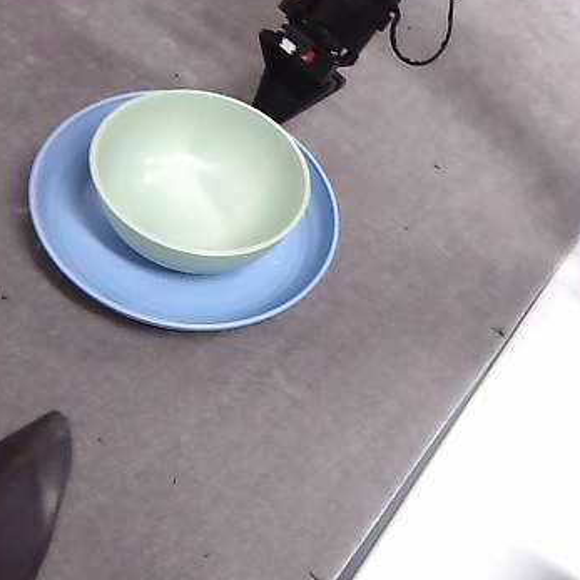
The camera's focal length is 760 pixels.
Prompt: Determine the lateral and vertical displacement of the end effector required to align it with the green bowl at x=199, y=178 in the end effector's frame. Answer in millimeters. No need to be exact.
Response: 101 millimetres to the left, 72 millimetres down

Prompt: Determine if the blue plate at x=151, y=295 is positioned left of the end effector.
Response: Yep

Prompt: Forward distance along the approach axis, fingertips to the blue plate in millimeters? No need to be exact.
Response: 335 millimetres

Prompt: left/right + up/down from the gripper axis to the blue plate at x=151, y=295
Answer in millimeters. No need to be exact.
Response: 121 millimetres to the left, 126 millimetres down

